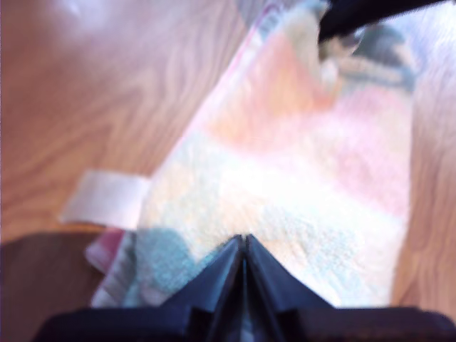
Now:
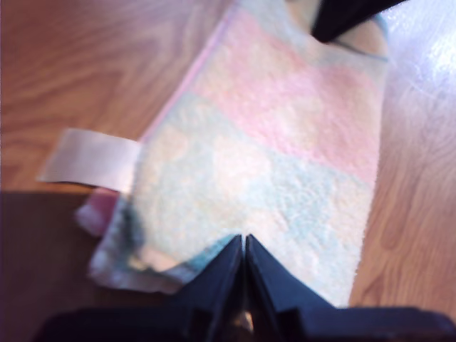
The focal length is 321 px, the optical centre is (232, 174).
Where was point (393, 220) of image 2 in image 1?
[418, 217]
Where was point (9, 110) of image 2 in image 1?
[10, 186]
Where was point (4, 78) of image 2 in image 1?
[2, 157]
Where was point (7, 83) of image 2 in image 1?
[5, 161]
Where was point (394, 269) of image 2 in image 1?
[429, 271]
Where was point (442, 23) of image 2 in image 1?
out of view
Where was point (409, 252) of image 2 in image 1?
[442, 249]
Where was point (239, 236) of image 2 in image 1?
moved
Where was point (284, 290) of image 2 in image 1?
on the gripper
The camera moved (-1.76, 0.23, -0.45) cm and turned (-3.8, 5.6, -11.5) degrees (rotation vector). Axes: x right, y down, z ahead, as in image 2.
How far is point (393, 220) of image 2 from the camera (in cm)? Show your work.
Same point in image 1: (418, 217)
Lens distortion: small
Without the rotation = (418, 217) rotated by (3.8, -5.6, 11.5) degrees = (368, 225)
Parallax in x = 368 - 393 = -25 px
Pixels from centre = 368 - 232 = 136 px
Depth = (focal length * move right - pixels from centre * move ahead) / parallax = (321 * (-1.76) - 136 * (-0.45)) / (-25) = (-564.96 - (-61.2)) / (-25) = -503.76 / (-25) = 20.2 cm
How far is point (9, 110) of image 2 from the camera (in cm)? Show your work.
Same point in image 1: (10, 186)
Lens distortion: small
Without the rotation = (10, 186) rotated by (3.8, -5.6, 11.5) degrees = (-36, 113)
Parallax in x = -36 - 9 = -45 px
Pixels from centre = -36 - 232 = -268 px
Depth = (focal length * move right - pixels from centre * move ahead) / parallax = (321 * (-1.76) - (-268) * (-0.45)) / (-45) = (-564.96 - 120.6) / (-45) = -685.56 / (-45) = 15.2 cm
